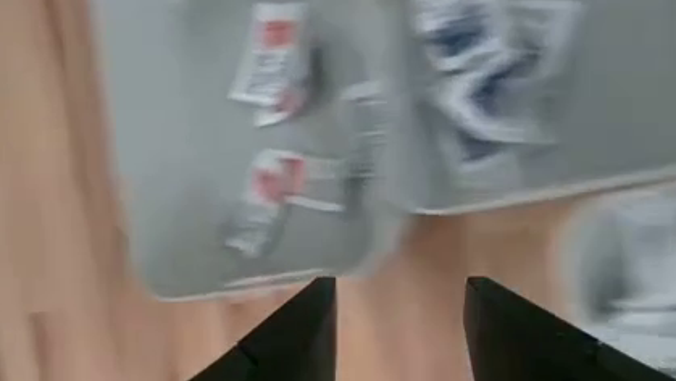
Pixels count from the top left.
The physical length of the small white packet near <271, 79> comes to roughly 6.4 centimeters.
